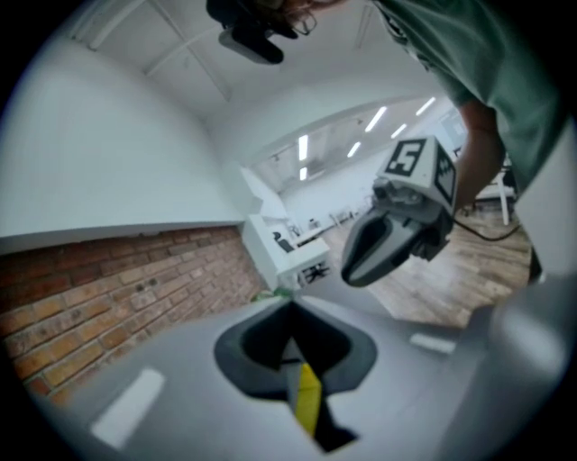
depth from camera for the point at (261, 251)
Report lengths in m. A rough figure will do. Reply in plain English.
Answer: Depth: 1.5 m.
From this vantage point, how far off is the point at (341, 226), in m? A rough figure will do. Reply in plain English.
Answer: Roughly 6.2 m.
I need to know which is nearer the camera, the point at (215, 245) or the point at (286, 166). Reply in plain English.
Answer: The nearer one is the point at (215, 245).
